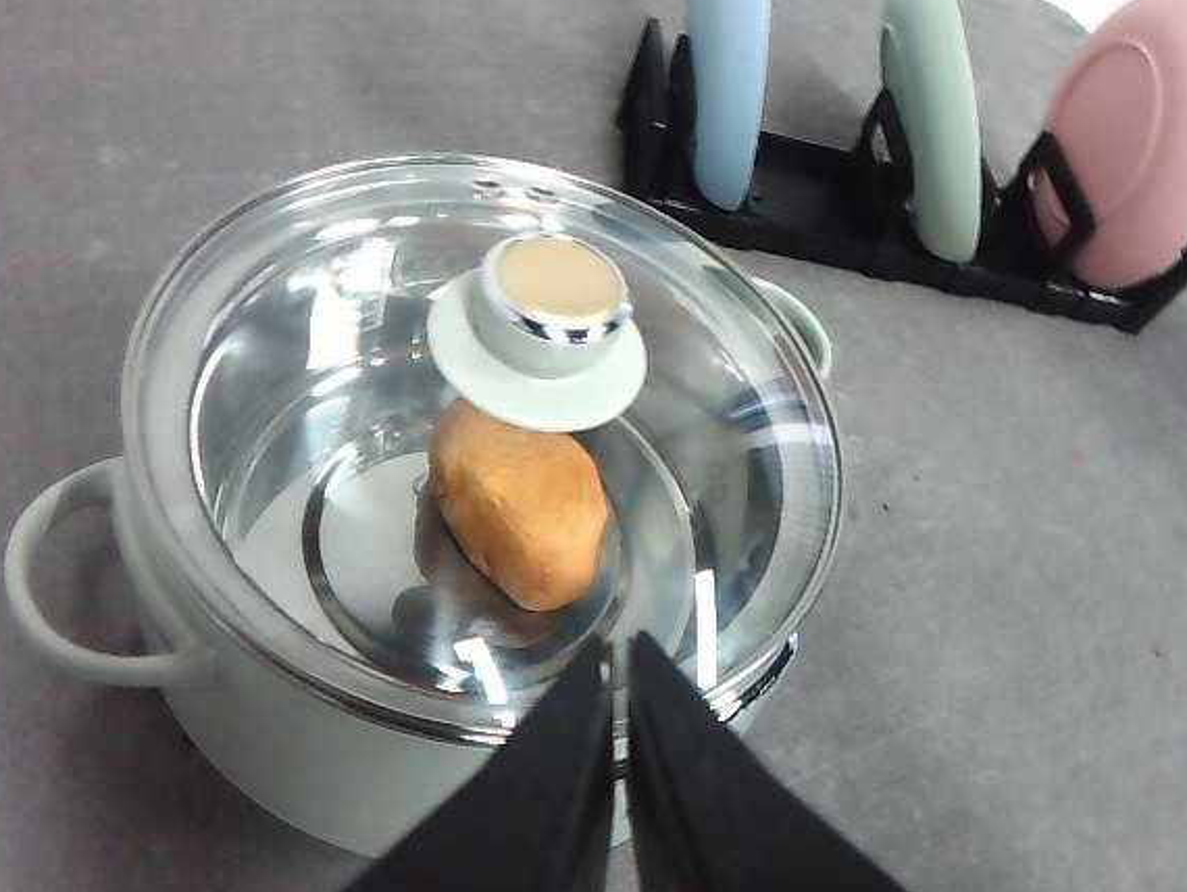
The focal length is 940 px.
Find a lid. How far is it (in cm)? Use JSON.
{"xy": [288, 390], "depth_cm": 37.1}
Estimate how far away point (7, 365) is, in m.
0.440
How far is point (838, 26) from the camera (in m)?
0.897
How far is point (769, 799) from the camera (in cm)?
8.4
